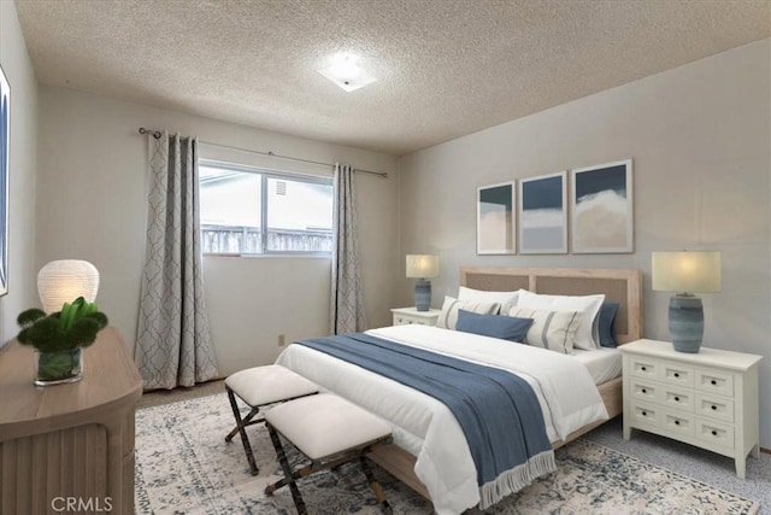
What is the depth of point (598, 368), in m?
2.736
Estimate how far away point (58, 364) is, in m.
1.166
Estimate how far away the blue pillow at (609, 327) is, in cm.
301.6
